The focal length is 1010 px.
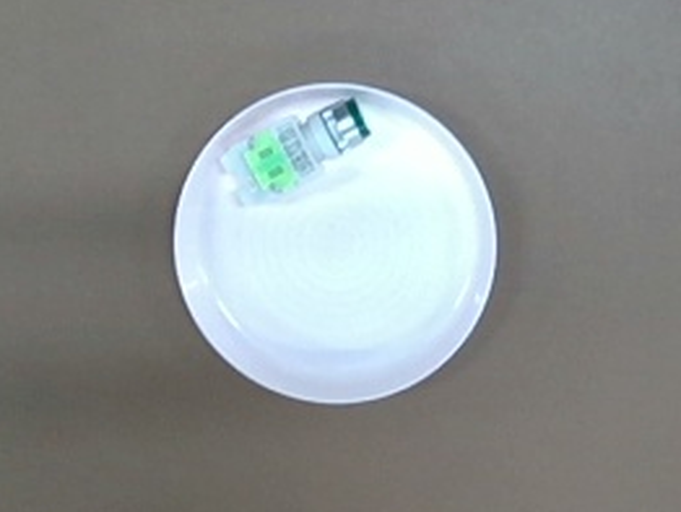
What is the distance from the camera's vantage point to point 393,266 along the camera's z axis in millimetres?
593

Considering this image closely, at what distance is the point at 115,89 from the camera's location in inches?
23.29

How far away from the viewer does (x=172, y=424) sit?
619 mm

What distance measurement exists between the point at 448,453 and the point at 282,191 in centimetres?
19.0

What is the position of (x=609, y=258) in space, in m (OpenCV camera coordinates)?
(0.158, 0.002, 0.583)

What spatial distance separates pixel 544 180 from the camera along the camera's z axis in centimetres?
58.0

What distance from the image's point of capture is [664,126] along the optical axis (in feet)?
1.869

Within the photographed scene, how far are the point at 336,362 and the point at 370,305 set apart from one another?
0.039 meters

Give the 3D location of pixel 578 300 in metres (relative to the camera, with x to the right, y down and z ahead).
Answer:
(0.141, 0.026, 0.588)

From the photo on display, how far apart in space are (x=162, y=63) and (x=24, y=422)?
235mm

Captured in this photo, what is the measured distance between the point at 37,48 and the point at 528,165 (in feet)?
0.951

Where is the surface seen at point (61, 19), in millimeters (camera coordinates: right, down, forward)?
(-159, -134, 588)

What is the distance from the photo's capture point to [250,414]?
61.4cm

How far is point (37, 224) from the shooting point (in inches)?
23.89

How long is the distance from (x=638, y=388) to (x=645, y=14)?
0.218 m

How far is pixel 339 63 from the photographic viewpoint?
1.899 feet

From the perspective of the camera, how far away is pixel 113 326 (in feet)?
2.011

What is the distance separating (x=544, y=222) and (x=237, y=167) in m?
0.179
